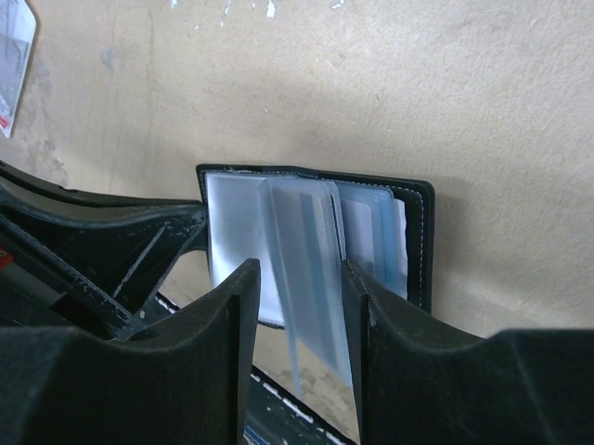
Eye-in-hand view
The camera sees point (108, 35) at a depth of 249 mm.
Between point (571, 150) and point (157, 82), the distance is 228 mm.
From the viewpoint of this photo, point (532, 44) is 121 mm away.
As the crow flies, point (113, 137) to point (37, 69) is 117 mm.
